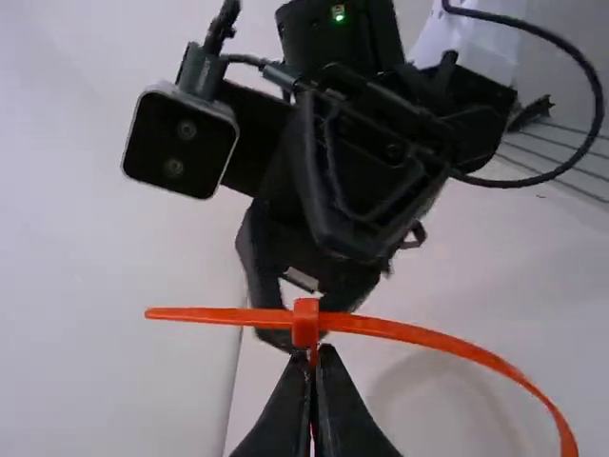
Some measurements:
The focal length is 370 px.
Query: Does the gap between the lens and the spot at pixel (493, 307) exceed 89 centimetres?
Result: No.
